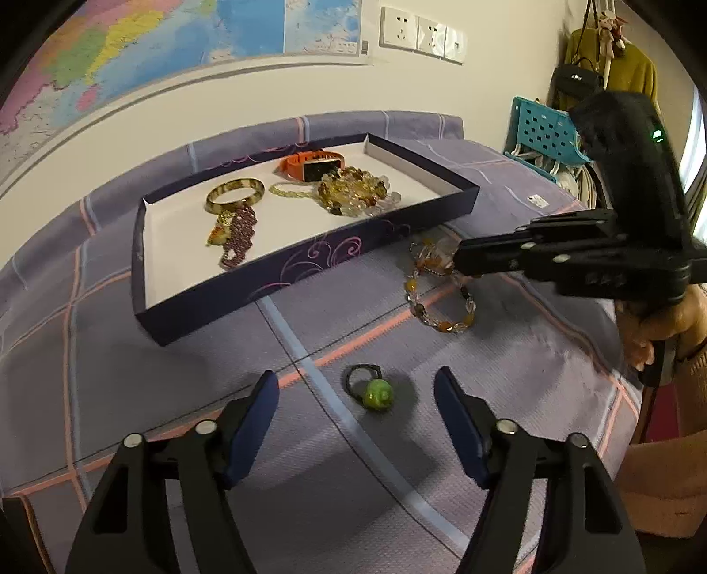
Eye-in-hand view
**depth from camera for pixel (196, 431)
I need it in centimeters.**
6.9 centimeters

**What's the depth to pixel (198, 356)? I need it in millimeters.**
135 millimeters

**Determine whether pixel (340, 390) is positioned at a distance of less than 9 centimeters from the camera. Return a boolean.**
false

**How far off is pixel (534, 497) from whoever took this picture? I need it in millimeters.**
89 millimeters

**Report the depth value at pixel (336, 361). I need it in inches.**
5.6 inches

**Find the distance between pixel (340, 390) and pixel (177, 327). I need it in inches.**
4.0 inches

